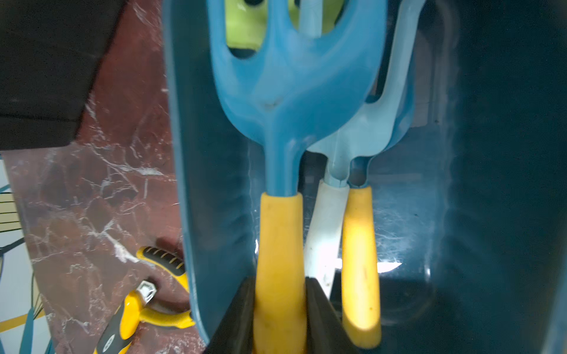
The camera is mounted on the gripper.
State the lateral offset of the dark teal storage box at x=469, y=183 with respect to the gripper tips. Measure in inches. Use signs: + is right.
4
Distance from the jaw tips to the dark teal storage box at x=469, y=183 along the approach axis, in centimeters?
4
